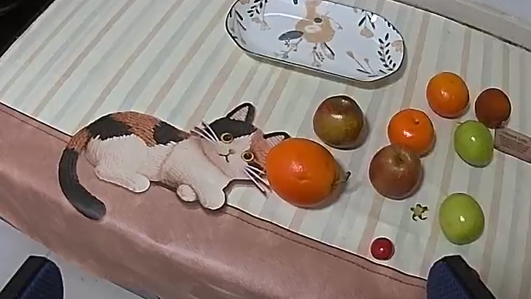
Suppose the big orange at pixel (302, 168) leans over sideways onto the green apple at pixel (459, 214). Which side of the big orange at pixel (302, 168) should be propped, right or left, camera's view?
right
Wedging a spacer between the big orange at pixel (302, 168) and the green apple, should it be placed just right or left of the green apple in the image?
left
If rows were numbered upward starting from the bottom edge, which of the big orange at pixel (302, 168) or the green apple would be in a lower-numbered row?
the green apple
If a robot planned a grasp for the green apple assuming it was the size of the oval patterned plate at pixel (326, 36), would it overestimate or underestimate the object's width?
overestimate
